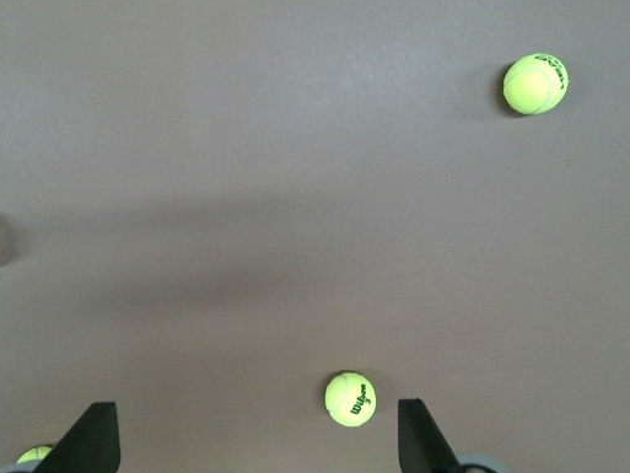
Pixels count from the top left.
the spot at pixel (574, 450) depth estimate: 0.706 m.
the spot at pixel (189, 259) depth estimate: 0.629 m.
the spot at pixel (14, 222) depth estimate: 0.612 m.
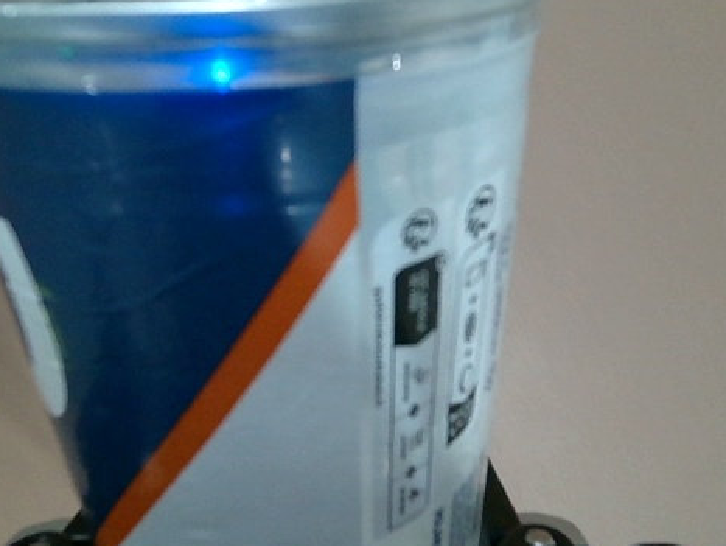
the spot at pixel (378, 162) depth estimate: 0.090 m.
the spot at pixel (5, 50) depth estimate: 0.078 m.
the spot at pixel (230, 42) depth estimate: 0.076 m.
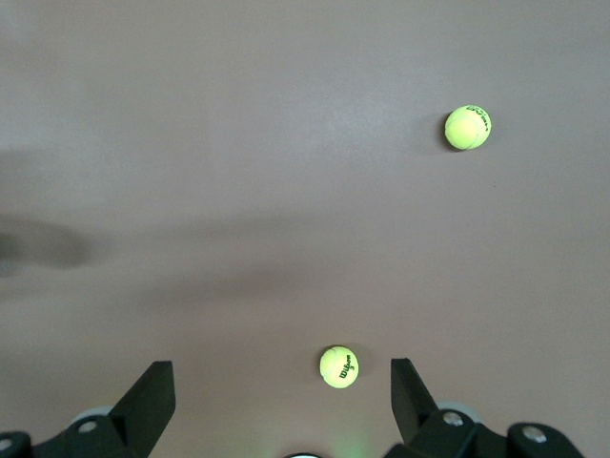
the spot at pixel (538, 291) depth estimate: 0.661 m.
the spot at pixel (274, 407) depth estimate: 0.704 m.
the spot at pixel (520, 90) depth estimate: 0.593 m.
